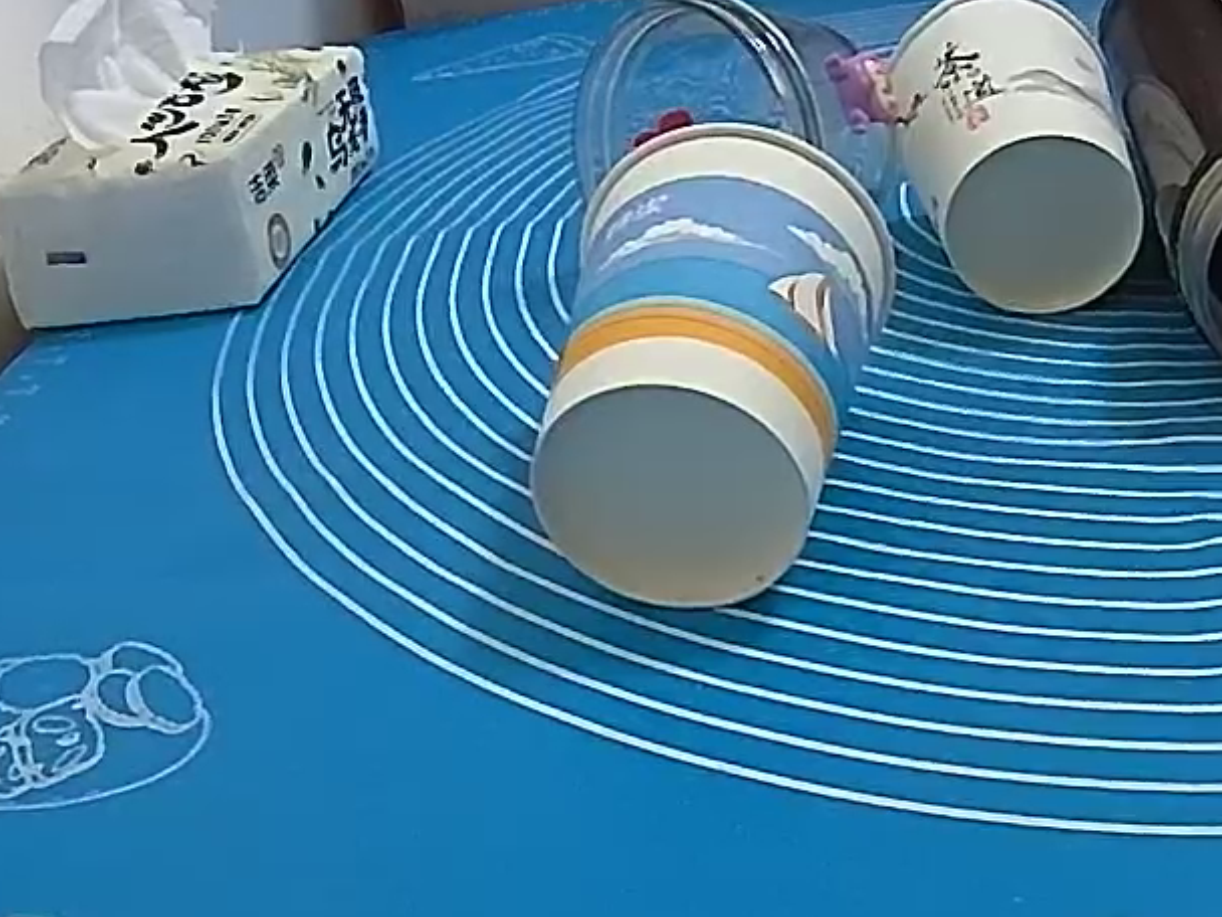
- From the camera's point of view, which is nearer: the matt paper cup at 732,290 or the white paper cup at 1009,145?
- The matt paper cup.
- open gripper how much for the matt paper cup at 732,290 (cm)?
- 5.2 cm.
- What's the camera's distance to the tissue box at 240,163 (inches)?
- 16.8 in.
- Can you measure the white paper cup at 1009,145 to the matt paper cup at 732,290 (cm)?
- 11.0 cm.
